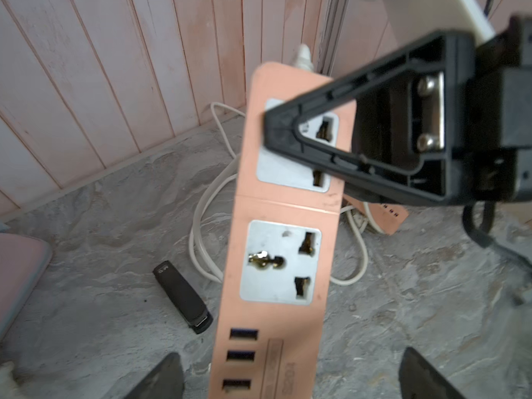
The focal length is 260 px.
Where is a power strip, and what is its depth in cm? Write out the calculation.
Pixel: (280, 217)
Opposite edges: (227, 247), (332, 262)
Apparent size = √((332 − 227)² + (262 − 247)²) = 106 px
True size ≈ 4.6 cm
Depth = focal length × true size / apparent size = 260 × 4.6 / 106 = 11.3 cm
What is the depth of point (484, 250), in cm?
48.7
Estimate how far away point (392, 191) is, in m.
0.111
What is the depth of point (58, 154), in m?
0.413
